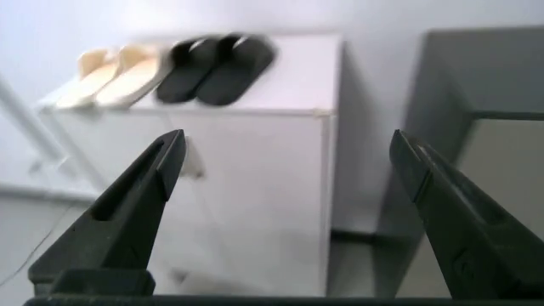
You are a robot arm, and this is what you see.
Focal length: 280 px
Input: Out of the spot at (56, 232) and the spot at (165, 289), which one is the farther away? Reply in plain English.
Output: The spot at (56, 232), it's more distant.
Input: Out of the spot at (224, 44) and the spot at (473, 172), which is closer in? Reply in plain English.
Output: The spot at (473, 172) is closest.
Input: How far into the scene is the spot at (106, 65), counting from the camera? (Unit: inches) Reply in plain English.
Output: About 21.5 inches.
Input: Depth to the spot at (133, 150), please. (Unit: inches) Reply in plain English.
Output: Somewhere near 19.1 inches.
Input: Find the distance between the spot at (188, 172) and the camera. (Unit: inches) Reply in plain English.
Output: 19.8 inches from the camera.
